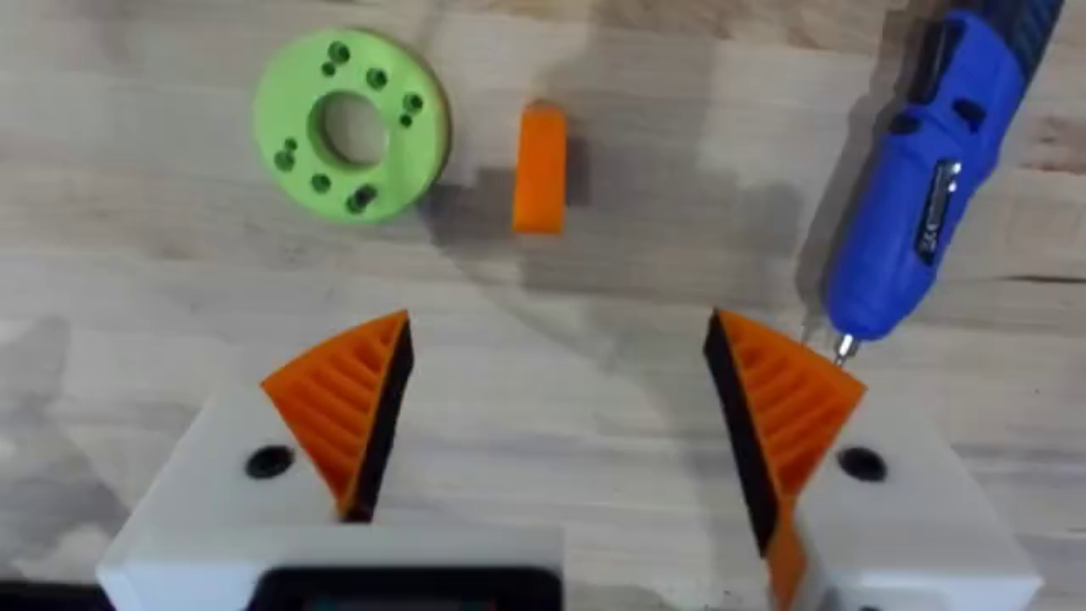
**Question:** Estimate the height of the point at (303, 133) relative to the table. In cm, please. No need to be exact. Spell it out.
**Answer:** two centimetres

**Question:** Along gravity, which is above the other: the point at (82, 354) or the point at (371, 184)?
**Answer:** the point at (371, 184)

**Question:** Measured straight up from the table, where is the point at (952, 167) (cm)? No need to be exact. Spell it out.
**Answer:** four centimetres

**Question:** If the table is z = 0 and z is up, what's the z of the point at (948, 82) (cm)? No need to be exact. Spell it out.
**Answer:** three centimetres

